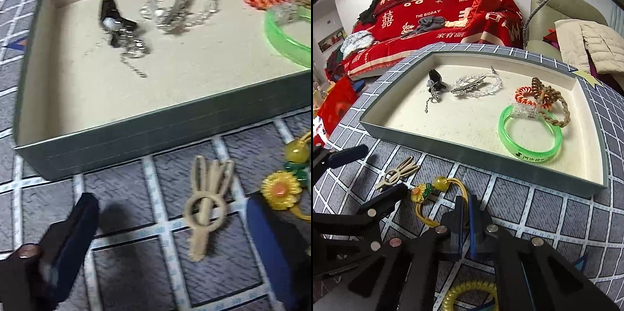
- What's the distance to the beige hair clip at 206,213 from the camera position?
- roughly 12.4 cm
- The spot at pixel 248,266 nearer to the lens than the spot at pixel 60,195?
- yes
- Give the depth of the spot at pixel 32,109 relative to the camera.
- roughly 14.7 cm
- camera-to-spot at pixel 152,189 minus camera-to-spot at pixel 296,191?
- roughly 2.0 cm
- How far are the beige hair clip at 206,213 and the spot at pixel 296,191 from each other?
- roughly 4.4 cm
